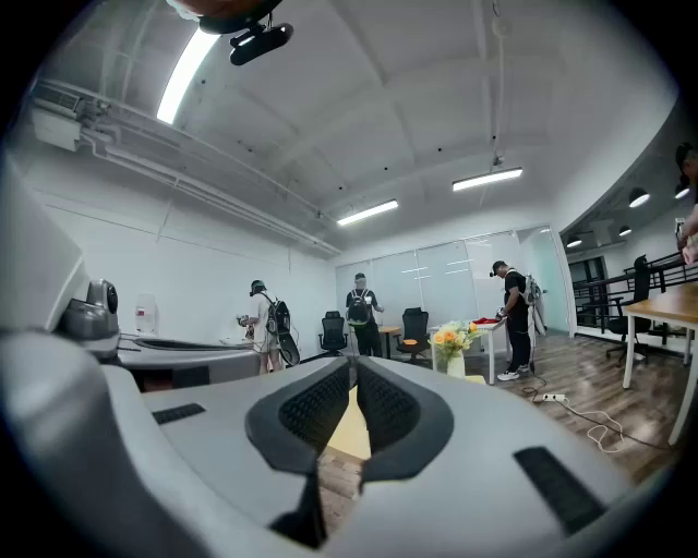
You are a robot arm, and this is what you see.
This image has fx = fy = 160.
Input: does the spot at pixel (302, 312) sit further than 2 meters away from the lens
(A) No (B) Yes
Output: B
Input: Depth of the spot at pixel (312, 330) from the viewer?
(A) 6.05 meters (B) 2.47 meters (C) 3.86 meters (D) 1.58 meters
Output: C
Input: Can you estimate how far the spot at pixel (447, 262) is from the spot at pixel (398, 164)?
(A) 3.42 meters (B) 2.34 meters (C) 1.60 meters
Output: B
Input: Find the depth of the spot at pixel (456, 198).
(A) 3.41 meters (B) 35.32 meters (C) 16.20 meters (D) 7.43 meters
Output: A
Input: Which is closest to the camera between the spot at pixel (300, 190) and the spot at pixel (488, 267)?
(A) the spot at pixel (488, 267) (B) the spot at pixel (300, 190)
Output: A
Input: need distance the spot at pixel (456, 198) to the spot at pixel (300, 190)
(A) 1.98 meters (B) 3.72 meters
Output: B
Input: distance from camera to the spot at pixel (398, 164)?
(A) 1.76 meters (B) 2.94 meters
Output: B
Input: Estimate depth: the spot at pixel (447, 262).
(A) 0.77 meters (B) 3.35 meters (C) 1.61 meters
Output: B
